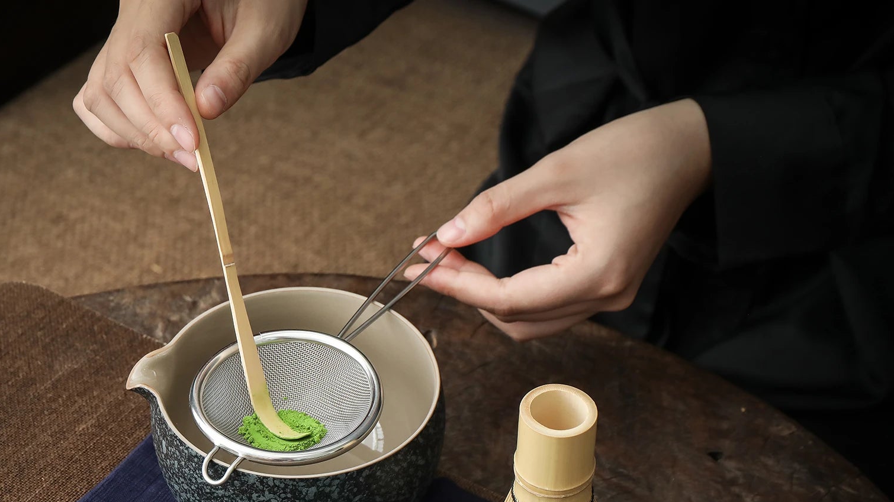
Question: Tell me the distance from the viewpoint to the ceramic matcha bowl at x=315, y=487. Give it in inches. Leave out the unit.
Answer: 23.5

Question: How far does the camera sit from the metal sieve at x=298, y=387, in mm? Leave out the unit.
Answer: 691

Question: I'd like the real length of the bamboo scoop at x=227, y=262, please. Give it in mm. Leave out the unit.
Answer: 171

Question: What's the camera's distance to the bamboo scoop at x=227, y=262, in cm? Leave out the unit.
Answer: 64.6

